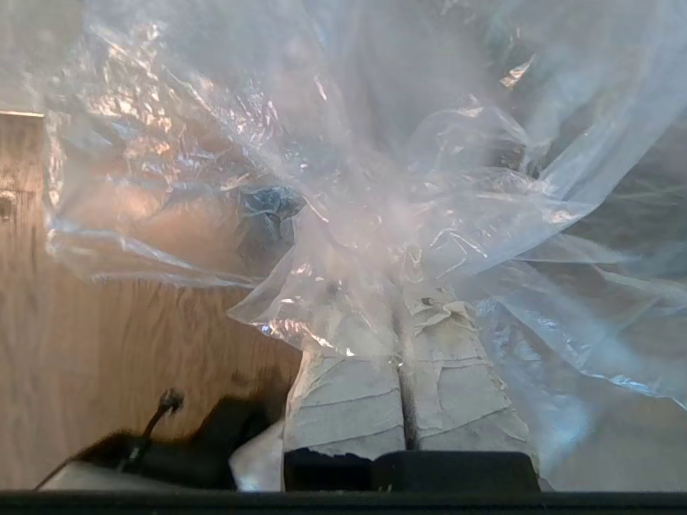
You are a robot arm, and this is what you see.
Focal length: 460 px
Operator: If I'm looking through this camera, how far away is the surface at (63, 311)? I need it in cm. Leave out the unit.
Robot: 79.9
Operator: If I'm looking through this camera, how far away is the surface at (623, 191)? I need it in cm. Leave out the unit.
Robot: 55.2
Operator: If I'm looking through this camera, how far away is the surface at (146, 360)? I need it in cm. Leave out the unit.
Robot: 77.3
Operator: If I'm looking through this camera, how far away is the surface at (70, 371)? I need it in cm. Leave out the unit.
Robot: 81.1
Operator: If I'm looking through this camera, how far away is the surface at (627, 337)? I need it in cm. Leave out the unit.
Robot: 57.4
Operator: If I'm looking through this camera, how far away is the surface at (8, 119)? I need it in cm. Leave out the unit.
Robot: 77.3
